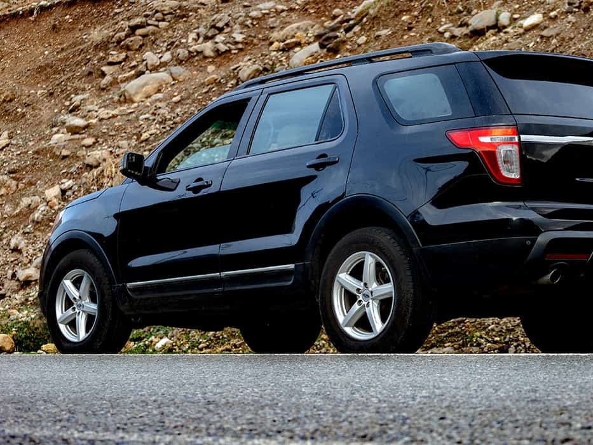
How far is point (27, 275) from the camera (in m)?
14.633
